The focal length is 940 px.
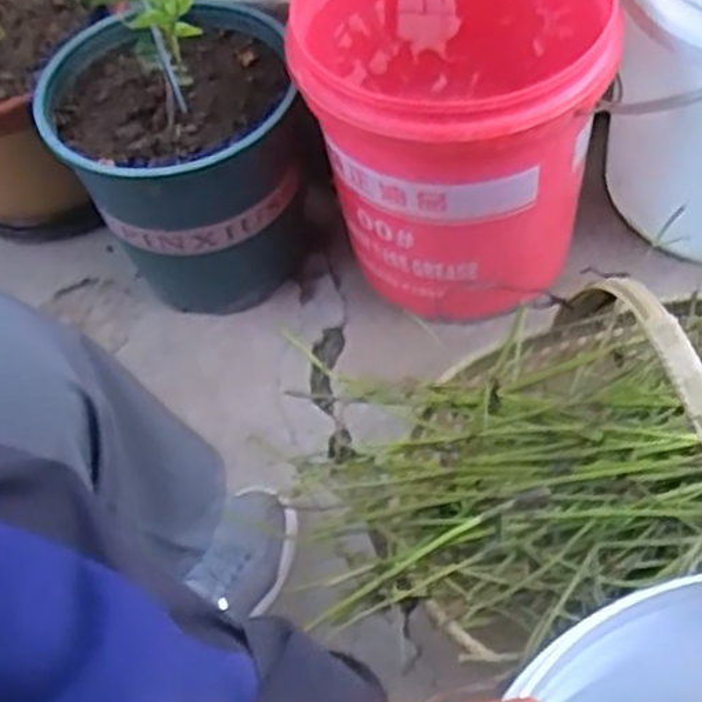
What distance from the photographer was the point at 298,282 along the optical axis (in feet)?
3.550

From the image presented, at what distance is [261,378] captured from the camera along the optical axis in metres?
1.032

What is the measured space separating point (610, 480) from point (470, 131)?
299 millimetres

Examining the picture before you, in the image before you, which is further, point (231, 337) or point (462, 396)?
point (231, 337)

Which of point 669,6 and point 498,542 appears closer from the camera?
point 498,542

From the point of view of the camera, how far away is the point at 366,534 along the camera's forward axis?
75.6 cm

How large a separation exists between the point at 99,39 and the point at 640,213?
2.023 feet

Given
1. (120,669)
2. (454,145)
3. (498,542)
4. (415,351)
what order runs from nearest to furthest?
(120,669) → (498,542) → (454,145) → (415,351)

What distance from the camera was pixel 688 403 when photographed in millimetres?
625

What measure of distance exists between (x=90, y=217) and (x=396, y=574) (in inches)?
25.49

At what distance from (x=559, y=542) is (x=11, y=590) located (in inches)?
17.67

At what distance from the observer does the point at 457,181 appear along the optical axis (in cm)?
83.2

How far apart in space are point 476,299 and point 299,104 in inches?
11.20

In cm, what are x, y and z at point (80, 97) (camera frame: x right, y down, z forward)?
(-27.6, -26.0, 95.2)

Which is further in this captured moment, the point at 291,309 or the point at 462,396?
the point at 291,309

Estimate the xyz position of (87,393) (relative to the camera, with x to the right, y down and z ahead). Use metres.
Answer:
(-0.121, 0.019, 0.444)

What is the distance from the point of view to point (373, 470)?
2.530 ft

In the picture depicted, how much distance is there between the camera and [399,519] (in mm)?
750

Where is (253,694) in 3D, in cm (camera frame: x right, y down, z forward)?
(-3.3, 11.7, 33.9)

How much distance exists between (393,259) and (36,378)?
0.579m

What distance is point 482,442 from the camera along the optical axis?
763 millimetres

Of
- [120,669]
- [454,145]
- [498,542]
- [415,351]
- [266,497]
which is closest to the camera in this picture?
[120,669]

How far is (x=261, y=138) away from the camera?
0.858 meters
